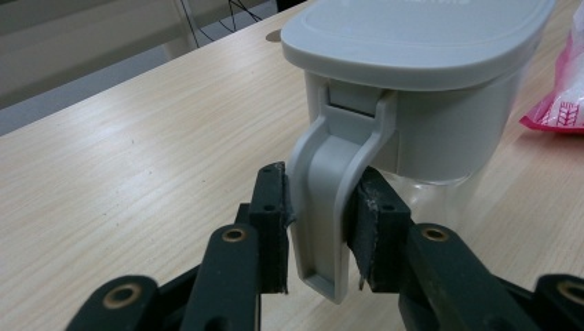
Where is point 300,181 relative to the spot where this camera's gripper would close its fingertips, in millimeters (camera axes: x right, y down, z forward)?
(-7, -3, -29)

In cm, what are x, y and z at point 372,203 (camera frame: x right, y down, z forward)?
(2.0, 0.9, 7.5)

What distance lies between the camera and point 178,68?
38.1 cm

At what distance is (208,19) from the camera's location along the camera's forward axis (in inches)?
56.16

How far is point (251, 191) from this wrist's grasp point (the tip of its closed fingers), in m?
0.099

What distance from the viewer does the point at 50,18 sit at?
1.141 metres

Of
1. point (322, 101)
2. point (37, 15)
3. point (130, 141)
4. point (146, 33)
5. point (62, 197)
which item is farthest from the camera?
point (146, 33)

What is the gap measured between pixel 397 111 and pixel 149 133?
10.20 inches

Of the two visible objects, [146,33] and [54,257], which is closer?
[54,257]

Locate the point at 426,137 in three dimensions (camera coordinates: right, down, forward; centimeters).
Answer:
(3.6, -0.8, 7.9)

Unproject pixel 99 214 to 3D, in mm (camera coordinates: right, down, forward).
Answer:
(-136, 34, 210)

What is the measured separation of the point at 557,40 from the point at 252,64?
314 millimetres

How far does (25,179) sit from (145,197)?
12.7cm

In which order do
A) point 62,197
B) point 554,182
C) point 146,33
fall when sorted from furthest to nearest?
point 146,33 > point 62,197 > point 554,182

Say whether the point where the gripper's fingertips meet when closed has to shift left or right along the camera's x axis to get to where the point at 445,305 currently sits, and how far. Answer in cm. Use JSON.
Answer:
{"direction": "right", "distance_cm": 1.8}

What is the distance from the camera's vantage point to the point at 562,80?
0.630ft

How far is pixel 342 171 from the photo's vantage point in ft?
0.260

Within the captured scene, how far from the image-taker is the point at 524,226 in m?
0.158

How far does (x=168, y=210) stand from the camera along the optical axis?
20.4cm

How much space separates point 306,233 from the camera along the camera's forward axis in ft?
0.308

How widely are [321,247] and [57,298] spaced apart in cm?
16.6

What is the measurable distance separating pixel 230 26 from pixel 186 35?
23.1 centimetres

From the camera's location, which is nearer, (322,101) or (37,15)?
(322,101)

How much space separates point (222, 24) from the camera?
150.5 cm

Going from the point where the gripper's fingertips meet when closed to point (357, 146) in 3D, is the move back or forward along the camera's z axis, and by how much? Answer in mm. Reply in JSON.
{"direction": "back", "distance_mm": 31}

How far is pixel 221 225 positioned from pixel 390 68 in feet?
0.500

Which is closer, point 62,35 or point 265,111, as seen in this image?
point 265,111
